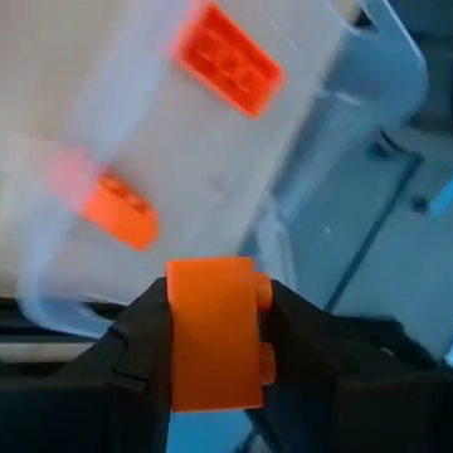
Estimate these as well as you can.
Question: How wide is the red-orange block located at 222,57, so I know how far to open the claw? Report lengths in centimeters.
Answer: about 3.3 cm

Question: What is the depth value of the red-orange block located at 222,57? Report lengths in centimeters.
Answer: about 21.9 cm

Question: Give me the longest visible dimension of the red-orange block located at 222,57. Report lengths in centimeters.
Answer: about 6.1 cm

